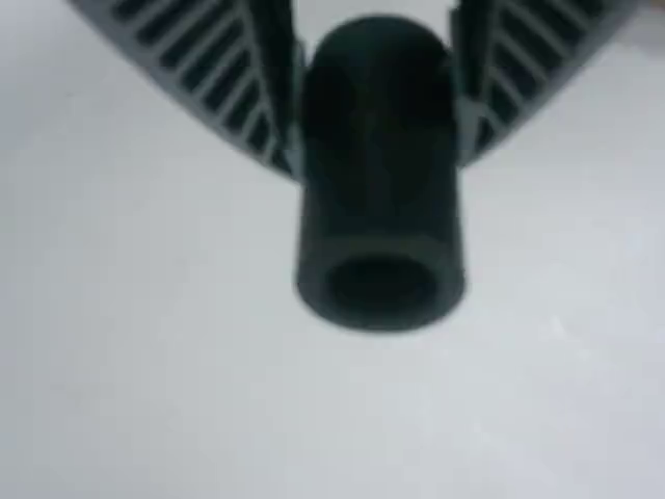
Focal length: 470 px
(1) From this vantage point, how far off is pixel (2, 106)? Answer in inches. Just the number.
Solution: 7.3
